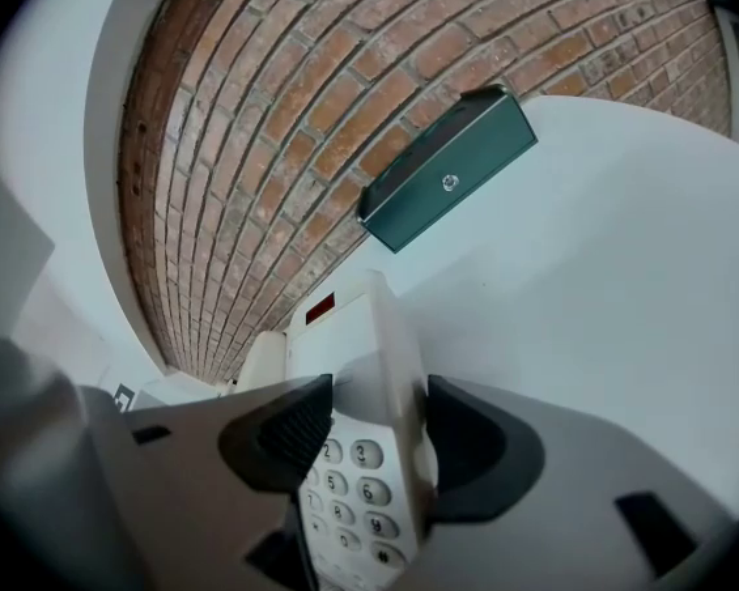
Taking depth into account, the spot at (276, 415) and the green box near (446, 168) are 25.9 cm apart.
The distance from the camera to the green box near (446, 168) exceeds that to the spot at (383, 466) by 11.8 cm.
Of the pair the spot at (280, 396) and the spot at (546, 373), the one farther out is the spot at (546, 373).
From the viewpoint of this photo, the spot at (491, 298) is 15.2 cm away.
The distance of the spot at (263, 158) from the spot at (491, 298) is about 44.3 cm.
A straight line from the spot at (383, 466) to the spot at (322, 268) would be 48.1 cm long.
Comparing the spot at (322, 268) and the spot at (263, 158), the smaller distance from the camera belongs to the spot at (263, 158).
